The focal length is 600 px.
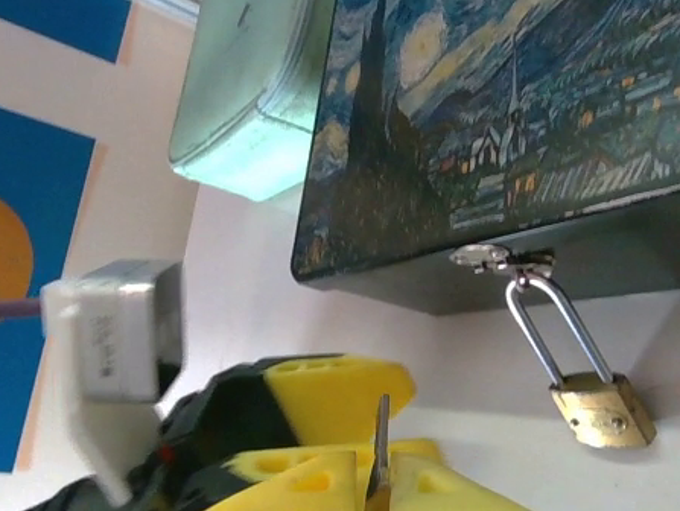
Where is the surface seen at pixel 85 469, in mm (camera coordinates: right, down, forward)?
(-302, 254, 713)

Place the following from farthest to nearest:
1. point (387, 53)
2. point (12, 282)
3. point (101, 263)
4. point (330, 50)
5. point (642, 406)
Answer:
point (101, 263)
point (12, 282)
point (330, 50)
point (387, 53)
point (642, 406)

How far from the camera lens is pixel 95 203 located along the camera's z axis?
770 mm

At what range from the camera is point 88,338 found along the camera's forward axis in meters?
0.189

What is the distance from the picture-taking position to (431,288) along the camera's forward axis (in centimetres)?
25.8

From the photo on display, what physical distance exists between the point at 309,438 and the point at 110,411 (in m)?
0.087

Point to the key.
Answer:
[378, 441]

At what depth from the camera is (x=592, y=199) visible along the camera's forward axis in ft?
0.492

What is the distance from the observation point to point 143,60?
82.9 centimetres

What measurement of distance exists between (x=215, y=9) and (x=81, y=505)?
468mm

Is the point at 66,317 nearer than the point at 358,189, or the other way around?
the point at 66,317

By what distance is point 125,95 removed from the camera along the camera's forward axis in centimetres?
81.0

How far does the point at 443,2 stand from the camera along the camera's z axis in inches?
9.28

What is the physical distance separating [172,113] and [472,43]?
69.9cm

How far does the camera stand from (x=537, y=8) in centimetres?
18.7

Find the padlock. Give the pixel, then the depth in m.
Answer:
(603, 409), 0.202 m

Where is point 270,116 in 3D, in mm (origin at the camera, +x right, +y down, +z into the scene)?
(-46, -92, 402)

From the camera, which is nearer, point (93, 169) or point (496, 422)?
point (496, 422)

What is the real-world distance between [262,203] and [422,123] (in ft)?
1.228
